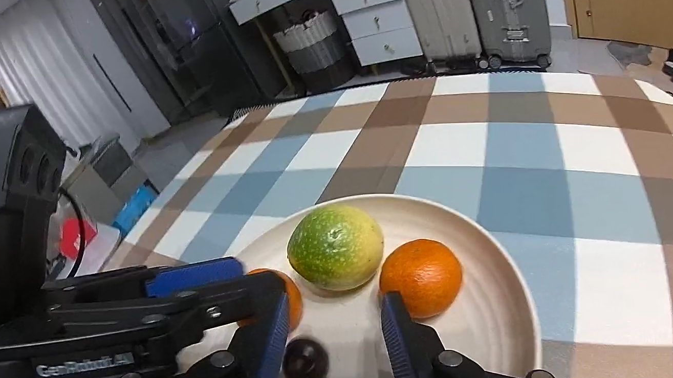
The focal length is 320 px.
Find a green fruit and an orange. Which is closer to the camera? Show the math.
Green fruit: pixel (335, 247), depth ≈ 16.6 cm
Orange: pixel (423, 270), depth ≈ 14.4 cm
Comparison: 14.4 < 16.6
Closer: orange
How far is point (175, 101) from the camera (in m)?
2.539
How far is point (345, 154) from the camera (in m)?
0.312
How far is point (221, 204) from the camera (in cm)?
34.1
